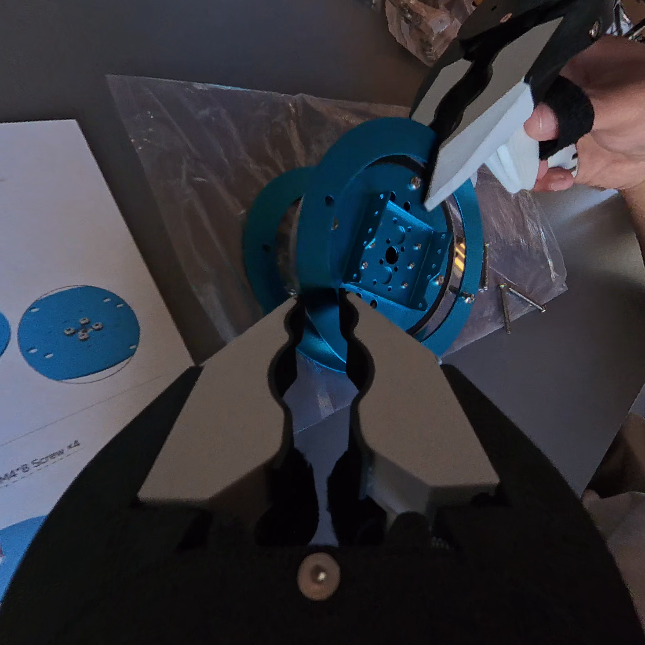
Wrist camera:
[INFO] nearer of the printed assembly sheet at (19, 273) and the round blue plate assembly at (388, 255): the printed assembly sheet
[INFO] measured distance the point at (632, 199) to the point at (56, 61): 37.9 centimetres
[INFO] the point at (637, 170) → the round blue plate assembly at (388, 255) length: 21.7 centimetres
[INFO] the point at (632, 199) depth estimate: 28.0 centimetres
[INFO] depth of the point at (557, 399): 25.7 centimetres
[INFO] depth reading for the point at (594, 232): 36.2 centimetres
